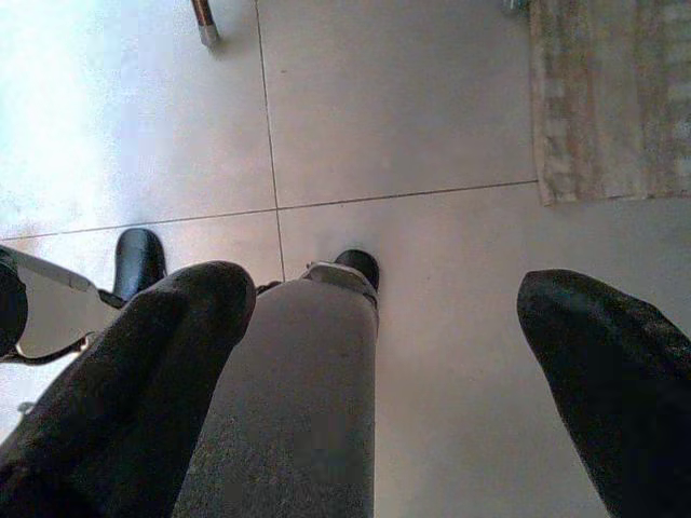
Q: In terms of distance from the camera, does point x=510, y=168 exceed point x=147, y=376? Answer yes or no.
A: Yes
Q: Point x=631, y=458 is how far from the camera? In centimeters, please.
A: ~6.7 cm
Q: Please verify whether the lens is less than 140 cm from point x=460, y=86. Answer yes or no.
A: Yes
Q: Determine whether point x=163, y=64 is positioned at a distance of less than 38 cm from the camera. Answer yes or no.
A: No
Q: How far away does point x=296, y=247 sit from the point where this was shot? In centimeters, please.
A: ~60.6 cm
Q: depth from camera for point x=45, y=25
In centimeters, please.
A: ~61.1 cm
